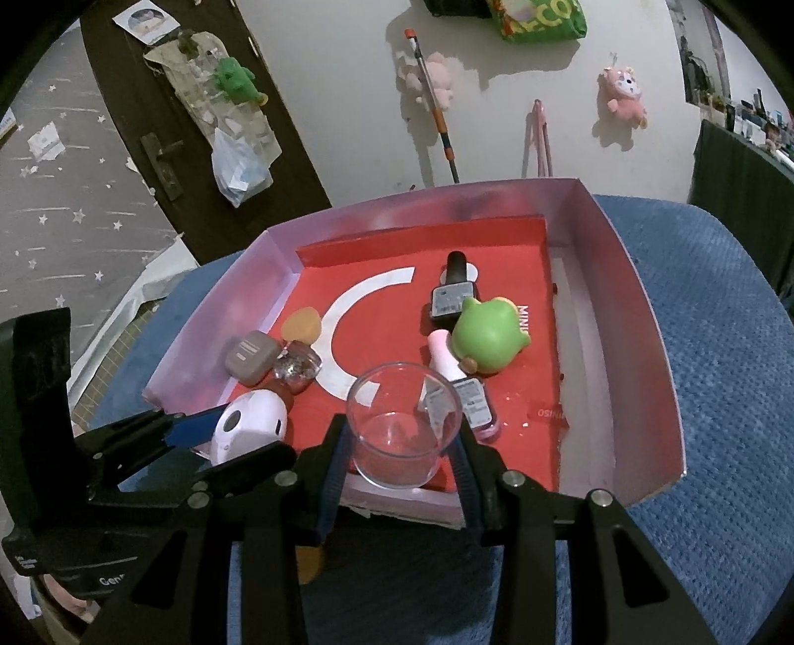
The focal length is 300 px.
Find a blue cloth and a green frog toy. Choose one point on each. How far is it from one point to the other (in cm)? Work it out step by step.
Blue cloth: at (395, 581), depth ≈ 11.8 cm
Green frog toy: at (486, 341), depth ≈ 16.0 cm
Difference across the image ≈ 13.0 cm
Depth difference = 16.0 − 11.8 = 4.2 cm
Total distance = √(difference across the image² + depth difference²) = √(13.0² + 4.2²) = 13.7 cm
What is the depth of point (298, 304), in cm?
29.5
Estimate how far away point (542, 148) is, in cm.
90.9
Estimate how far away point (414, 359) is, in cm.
20.8
